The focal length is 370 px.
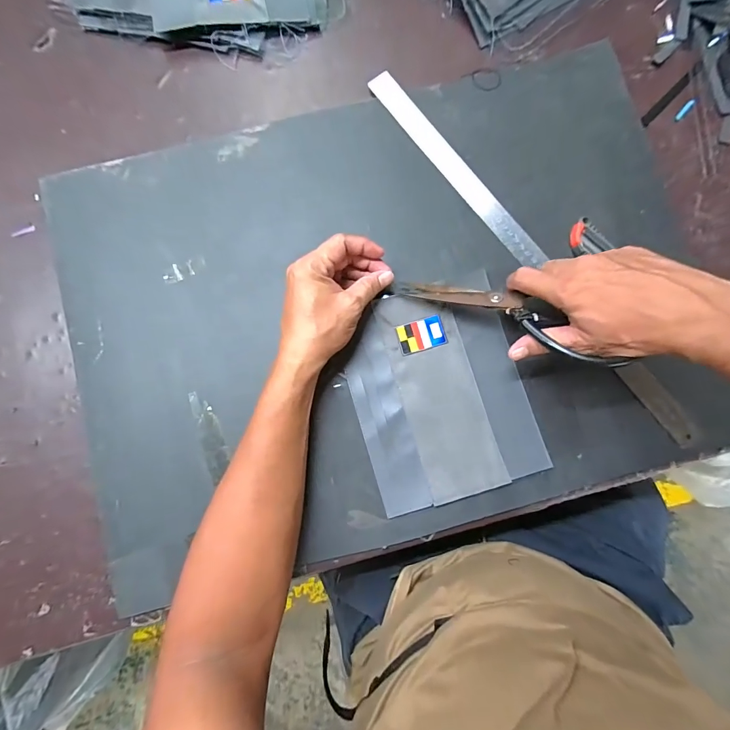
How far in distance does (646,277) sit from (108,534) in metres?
0.54

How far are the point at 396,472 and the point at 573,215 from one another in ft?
1.18

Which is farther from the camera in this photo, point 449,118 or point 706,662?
point 706,662

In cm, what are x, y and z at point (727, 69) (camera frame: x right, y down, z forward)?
(42.9, -35.0, 43.6)

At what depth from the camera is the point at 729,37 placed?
429 millimetres

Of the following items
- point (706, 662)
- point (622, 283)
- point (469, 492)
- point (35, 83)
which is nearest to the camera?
point (622, 283)

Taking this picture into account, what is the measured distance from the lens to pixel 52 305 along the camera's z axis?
402 millimetres

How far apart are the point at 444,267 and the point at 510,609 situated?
334mm

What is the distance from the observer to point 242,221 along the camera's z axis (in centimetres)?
41.4

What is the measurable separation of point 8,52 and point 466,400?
649 millimetres

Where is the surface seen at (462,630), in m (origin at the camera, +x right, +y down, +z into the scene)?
(0.082, 0.223, 0.309)

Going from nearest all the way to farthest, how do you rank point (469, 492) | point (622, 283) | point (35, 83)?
point (622, 283)
point (469, 492)
point (35, 83)

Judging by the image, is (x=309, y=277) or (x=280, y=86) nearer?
(x=309, y=277)

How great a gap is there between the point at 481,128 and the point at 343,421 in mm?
378

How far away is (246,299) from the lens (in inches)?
16.03

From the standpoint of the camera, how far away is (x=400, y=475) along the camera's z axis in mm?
377

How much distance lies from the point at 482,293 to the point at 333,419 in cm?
19.9

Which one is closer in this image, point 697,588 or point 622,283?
point 622,283

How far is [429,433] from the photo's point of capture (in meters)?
0.38

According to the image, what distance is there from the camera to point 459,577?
1.241 ft

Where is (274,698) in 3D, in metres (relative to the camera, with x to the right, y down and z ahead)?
(-0.259, 0.960, 1.060)

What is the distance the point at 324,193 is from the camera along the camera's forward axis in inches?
16.81

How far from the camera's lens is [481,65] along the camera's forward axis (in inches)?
17.23
